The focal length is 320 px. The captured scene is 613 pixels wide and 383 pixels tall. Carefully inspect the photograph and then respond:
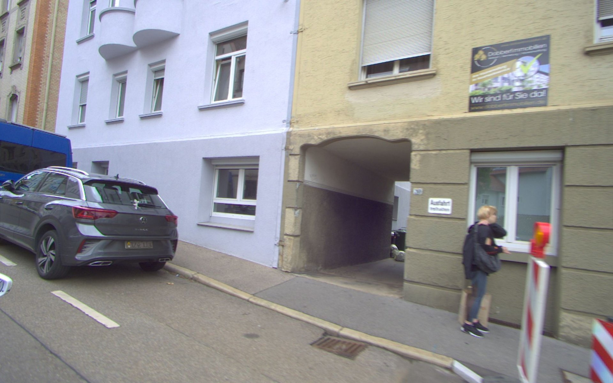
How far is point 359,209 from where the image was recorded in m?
9.39

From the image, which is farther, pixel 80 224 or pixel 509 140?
pixel 509 140

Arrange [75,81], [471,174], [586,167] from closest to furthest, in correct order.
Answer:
[586,167]
[471,174]
[75,81]

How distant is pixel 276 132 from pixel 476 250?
4482 millimetres

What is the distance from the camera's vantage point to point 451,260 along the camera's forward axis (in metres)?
4.88

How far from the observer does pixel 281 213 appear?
21.6ft

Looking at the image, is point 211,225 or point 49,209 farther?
point 211,225

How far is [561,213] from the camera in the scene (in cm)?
446

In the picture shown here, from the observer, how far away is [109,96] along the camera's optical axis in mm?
10667

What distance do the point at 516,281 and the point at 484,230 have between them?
4.32 feet

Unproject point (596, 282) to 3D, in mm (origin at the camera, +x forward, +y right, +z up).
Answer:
(4020, 3689, -1012)

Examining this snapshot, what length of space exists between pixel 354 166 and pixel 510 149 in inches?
181

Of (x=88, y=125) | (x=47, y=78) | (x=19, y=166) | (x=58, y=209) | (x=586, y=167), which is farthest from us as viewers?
(x=47, y=78)

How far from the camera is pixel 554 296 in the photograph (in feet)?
14.6

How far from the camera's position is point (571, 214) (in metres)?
4.19

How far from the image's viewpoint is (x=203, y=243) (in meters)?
7.73

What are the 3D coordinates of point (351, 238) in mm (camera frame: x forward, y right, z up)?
(8995, 1249, -1062)

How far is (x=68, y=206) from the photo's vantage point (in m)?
4.42

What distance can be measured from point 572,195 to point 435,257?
195 cm

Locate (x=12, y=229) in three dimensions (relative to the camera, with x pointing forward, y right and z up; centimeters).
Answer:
(503, -471, -44)

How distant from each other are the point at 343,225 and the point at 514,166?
4381 millimetres

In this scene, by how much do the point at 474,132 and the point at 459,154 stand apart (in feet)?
1.25
